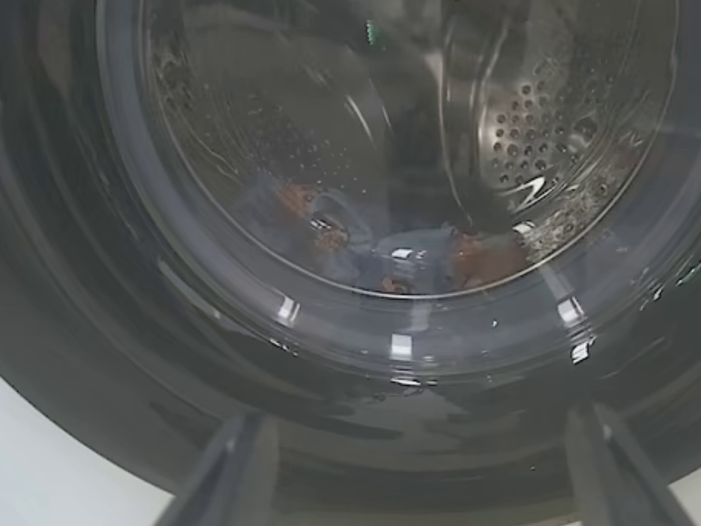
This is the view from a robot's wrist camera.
is point column 272, row 263 behind point column 74, row 145 depth-wise
(yes/no)
Answer:
yes
For the log: distance between point column 609, row 97 and point column 74, row 145? No need to be exact.
Answer:
27 centimeters
What's the camera depth reading for point column 143, row 209? No need to be exact.
Answer:
41 centimeters
how far away is point column 609, row 97 from the camera in this shot
No need to be exact.
Answer:
39 centimeters
Looking at this photo, what's the depth of point column 472, row 422? No need to be exact.
Answer:
43 centimeters
What's the z-distance of point column 631, row 128 from the camera? No need to be exact.
Answer:
39 centimeters
